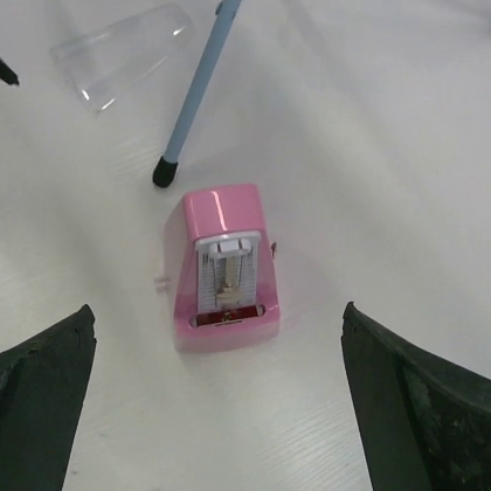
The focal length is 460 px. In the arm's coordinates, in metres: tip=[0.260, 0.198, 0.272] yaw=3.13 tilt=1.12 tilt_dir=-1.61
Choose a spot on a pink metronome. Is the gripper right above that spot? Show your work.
Pink metronome: at (221, 281)
Where the gripper would land: (214, 357)
Error right in the image ≈ 0.004 m
Error up in the image ≈ 0.036 m
Image right, in the arm's axes = (cos(yaw), sin(yaw)) = (cos(3.13), sin(3.13)) = (-1.000, 0.012)
Image up, in the arm's axes = (-sin(yaw), cos(yaw)) = (-0.012, -1.000)
Move = error right · image right + error up · image up = 0.004 · (-1.000, 0.012) + 0.036 · (-0.012, -1.000) = (-0.004, -0.036) m
New position = tip + move = (0.260, 0.198) + (-0.004, -0.036) = (0.256, 0.162) m
Length of the move = √((-0.004)² + (-0.036)²) = 0.036 m
Lined up (within 0.02 m)? 0.036 ≥ 0.02, so no
